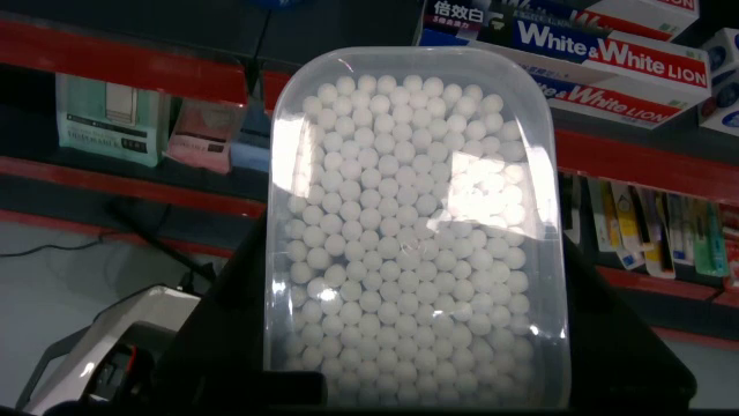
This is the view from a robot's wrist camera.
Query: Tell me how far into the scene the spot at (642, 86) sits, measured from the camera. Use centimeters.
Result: 28.2
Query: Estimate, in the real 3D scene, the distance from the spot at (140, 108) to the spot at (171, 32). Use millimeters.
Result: 412
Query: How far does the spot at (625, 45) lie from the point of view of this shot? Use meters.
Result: 0.279
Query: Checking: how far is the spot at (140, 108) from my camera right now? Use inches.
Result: 25.8
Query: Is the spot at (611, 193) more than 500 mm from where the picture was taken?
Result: yes
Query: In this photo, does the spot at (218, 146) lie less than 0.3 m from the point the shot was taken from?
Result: no
